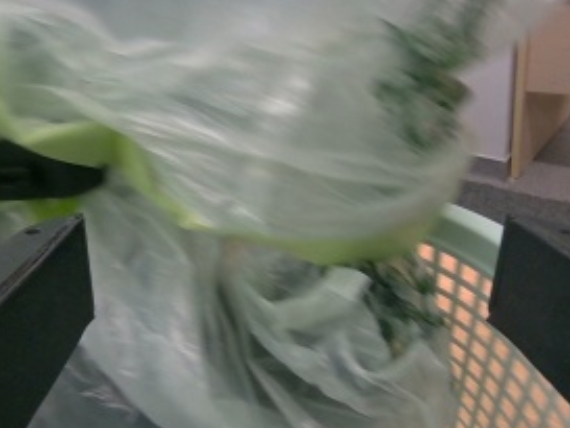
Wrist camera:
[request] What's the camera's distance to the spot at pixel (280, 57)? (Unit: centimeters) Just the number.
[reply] 12
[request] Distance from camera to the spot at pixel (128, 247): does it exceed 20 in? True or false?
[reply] False
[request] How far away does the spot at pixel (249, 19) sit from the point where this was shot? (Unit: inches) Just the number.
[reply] 5
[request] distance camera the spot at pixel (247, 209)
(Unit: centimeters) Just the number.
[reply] 13
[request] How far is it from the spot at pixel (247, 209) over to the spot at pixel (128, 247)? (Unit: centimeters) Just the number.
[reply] 5
